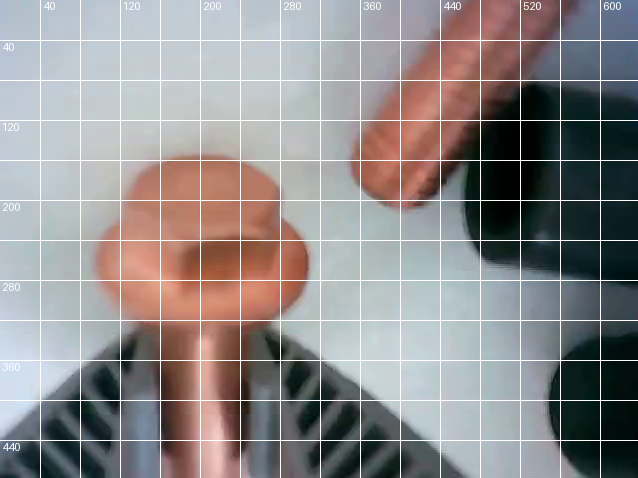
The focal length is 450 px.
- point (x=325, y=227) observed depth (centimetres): 13.3
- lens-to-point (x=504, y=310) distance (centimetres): 12.5
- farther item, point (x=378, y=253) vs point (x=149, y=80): point (x=149, y=80)
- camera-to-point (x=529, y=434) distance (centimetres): 11.2
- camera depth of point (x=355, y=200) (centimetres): 13.8
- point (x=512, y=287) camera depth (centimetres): 12.8
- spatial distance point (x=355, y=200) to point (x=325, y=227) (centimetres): 1.3
